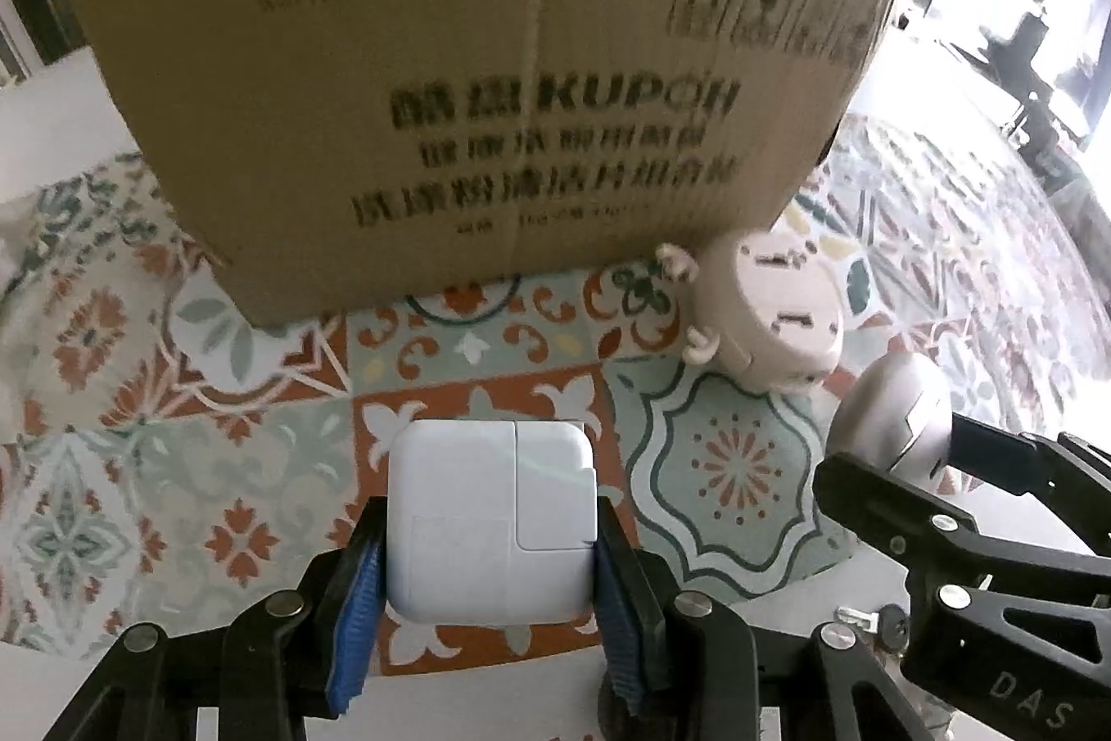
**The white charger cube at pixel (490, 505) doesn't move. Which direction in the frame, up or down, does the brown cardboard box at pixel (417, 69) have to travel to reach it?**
Down

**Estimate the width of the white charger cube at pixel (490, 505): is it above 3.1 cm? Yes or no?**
Yes

